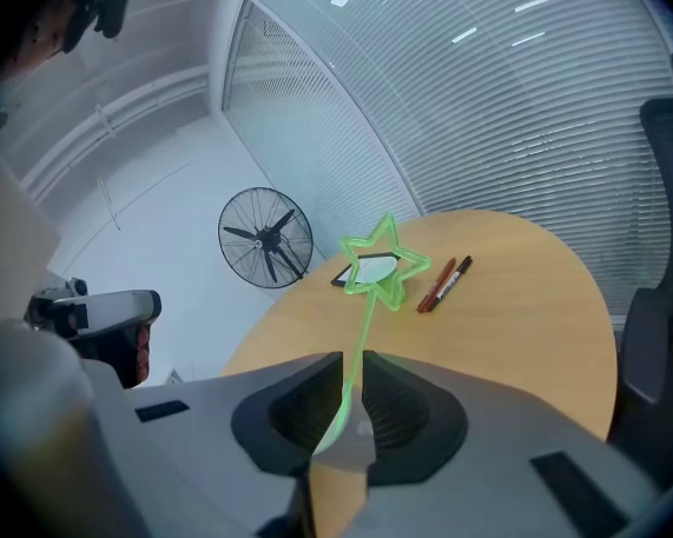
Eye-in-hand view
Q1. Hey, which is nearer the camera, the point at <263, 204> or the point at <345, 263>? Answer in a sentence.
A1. For the point at <263, 204> versus the point at <345, 263>, closer to the camera is the point at <345, 263>.

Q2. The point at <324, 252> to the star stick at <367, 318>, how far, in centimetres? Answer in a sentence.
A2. A straight line from the point at <324, 252> to the star stick at <367, 318> would be 133.5 cm long.

